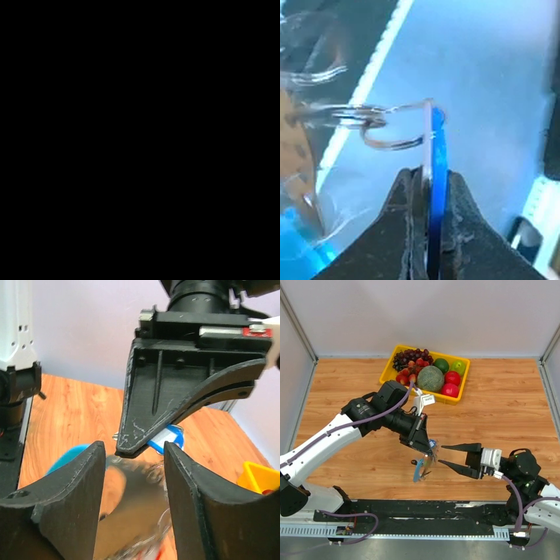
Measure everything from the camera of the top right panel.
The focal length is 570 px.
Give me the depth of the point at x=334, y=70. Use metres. 0.448 metres
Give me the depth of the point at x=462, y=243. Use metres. 0.094 metres
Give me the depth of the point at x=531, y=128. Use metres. 0.711 metres
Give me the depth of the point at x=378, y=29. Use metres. 0.473 metres
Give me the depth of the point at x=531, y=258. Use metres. 0.757 metres
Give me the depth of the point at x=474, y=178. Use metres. 0.635 metres
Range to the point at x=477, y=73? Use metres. 0.594 metres
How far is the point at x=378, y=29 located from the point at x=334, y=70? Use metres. 0.055 metres
